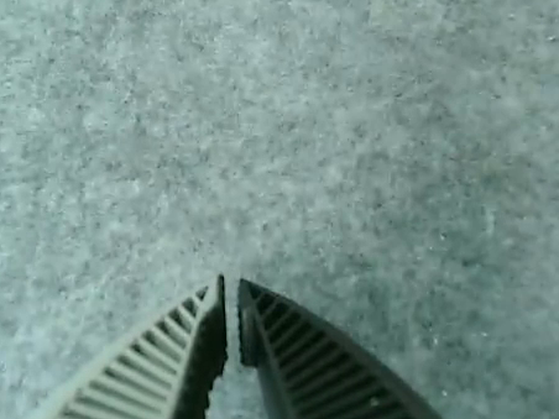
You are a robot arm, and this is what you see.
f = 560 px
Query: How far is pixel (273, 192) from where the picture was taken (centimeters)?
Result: About 16.3 centimeters from the camera.
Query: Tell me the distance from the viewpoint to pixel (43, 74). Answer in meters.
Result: 0.173 meters from the camera.
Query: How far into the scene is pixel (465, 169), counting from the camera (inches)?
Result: 6.5 inches.
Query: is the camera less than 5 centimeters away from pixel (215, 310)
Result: no
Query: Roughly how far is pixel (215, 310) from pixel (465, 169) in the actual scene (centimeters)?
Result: Approximately 9.0 centimeters.
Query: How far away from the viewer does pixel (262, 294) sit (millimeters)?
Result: 123 millimeters or so.
